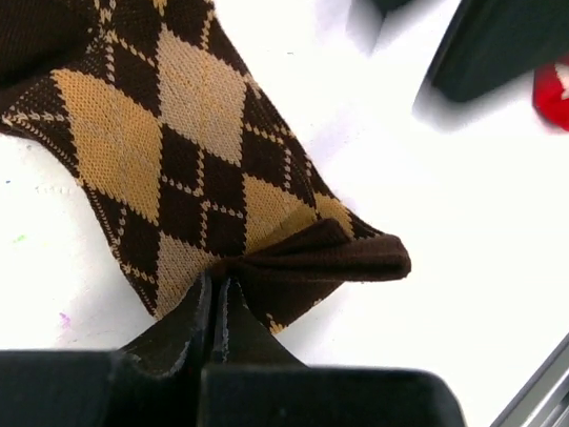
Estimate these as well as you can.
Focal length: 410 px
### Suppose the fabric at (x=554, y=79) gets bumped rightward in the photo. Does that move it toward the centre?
no

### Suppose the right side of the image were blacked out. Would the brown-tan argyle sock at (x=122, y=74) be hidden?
no

